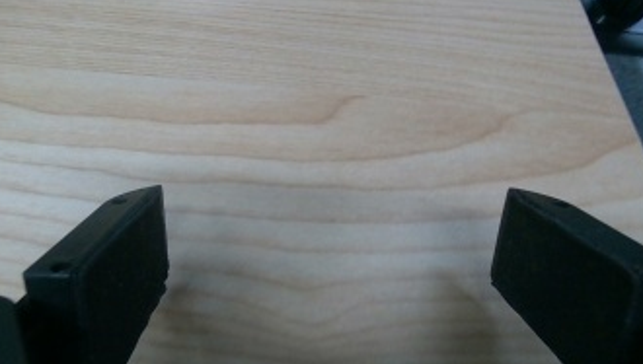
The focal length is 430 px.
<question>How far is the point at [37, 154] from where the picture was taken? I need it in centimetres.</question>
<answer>Around 11.8 centimetres.</answer>
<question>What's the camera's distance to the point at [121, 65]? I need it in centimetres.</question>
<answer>Around 14.0 centimetres.</answer>
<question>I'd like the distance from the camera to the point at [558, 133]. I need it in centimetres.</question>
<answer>Around 14.4 centimetres.</answer>
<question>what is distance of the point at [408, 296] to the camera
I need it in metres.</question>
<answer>Around 0.110 metres.</answer>
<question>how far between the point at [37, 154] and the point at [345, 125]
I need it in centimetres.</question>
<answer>Around 9.3 centimetres.</answer>
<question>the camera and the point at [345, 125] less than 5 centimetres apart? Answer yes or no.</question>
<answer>No.</answer>
